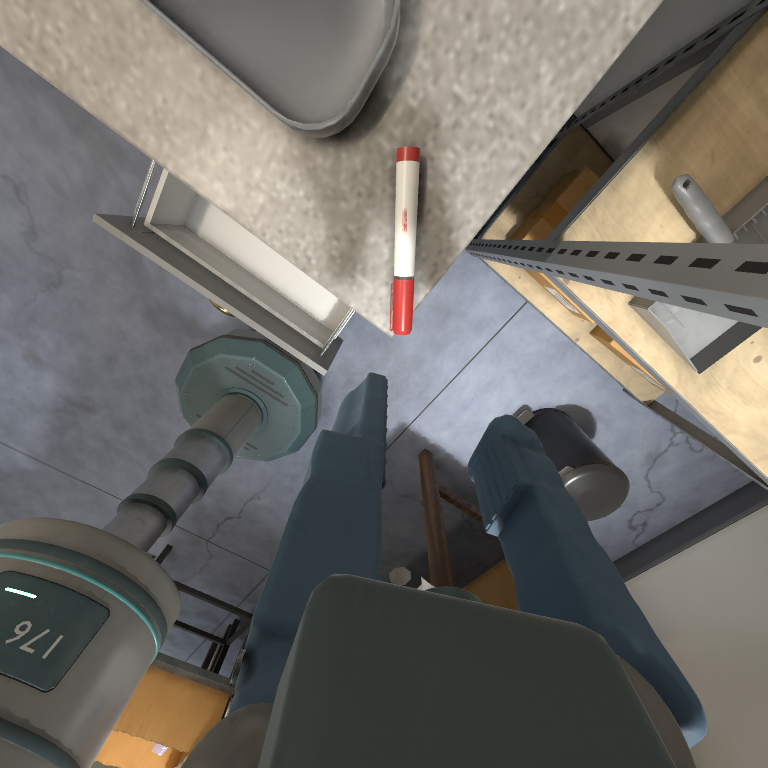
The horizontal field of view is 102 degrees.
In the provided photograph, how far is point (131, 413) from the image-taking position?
1385 mm

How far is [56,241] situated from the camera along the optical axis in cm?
108.8

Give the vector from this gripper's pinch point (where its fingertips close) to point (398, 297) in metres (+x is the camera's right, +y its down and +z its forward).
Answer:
(0.014, -0.083, 0.108)

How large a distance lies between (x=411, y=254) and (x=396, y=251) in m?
0.01

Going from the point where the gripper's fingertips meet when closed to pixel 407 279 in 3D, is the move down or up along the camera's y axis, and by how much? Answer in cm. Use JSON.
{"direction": "up", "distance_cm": 9.6}

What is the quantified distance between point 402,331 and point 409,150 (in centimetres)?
12.9

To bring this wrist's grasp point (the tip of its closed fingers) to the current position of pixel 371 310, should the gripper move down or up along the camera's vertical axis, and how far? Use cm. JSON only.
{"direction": "up", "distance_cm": 7.7}

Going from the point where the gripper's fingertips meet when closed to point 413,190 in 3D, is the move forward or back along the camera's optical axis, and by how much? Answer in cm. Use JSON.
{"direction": "forward", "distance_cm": 7.7}

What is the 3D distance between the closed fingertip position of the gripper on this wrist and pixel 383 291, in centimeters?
15.4

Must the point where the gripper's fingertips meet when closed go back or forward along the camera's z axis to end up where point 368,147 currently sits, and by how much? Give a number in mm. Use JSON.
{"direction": "forward", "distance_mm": 79}

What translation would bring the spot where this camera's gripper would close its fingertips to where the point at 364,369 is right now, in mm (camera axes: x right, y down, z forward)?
(-77, -69, 1100)

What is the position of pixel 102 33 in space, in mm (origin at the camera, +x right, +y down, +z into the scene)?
(-190, -236, 209)

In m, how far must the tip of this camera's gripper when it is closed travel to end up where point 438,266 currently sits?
0.17

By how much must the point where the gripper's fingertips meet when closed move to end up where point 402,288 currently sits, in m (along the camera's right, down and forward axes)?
(0.017, -0.089, 0.104)

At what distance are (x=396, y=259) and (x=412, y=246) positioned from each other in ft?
0.05

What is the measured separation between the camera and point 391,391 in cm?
128.8

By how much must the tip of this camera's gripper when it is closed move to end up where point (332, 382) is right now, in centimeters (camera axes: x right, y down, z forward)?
(-21.1, -1.7, 113.0)

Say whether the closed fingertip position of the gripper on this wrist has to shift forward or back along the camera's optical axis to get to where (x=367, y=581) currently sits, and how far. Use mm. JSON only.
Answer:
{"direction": "back", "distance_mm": 121}

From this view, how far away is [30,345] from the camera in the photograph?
1.26 metres

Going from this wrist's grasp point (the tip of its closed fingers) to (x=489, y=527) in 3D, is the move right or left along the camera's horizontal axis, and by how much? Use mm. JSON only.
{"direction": "right", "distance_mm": 42}
